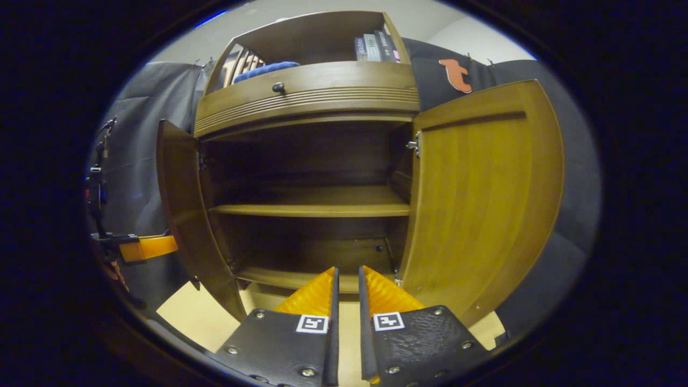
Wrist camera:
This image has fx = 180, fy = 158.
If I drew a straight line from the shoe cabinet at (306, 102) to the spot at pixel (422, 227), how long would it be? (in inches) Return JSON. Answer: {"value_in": 13.4}
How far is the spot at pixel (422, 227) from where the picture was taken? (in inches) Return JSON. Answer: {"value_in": 11.6}
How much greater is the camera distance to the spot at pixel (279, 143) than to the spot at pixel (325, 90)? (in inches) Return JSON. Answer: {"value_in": 11.8}
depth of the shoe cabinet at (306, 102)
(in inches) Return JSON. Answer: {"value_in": 10.6}
